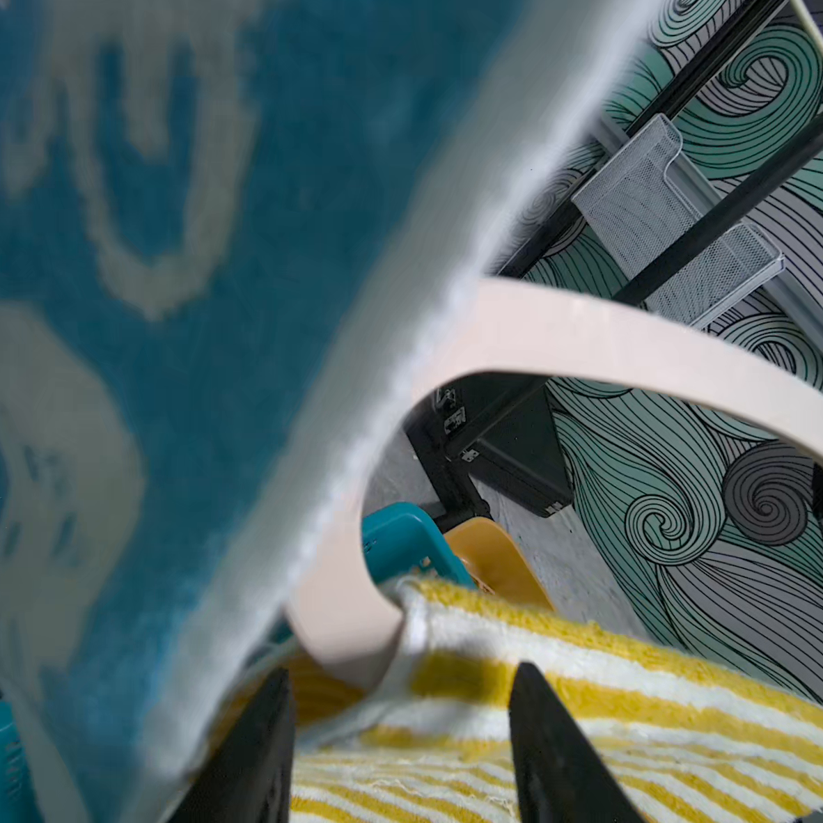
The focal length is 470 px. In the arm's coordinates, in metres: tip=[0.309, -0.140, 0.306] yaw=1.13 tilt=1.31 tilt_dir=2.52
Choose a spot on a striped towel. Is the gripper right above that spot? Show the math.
Striped towel: at (715, 748)
Where the gripper would land: (403, 679)
Offset right in the image ≈ 0.150 m
Offset up in the image ≈ 0.008 m (measured in the arm's xy plane; from this camera angle, the point appears below the landing spot)
Image right, in the arm's axes = (cos(yaw), sin(yaw)) = (cos(1.13), sin(1.13)) = (0.427, 0.904)
Image up, in the arm's axes = (-sin(yaw), cos(yaw)) = (-0.904, 0.427)
Move = offset right · image right + offset up · image up = 0.150 · (0.427, 0.904) + 0.008 · (-0.904, 0.427) = (0.057, 0.139) m
New position = tip + move = (0.309, -0.140) + (0.057, 0.139) = (0.366, -0.001) m
Length of the move = √(0.057² + 0.139²) = 0.150 m
Lined up (within 0.02 m)? 0.150 ≥ 0.02, so no
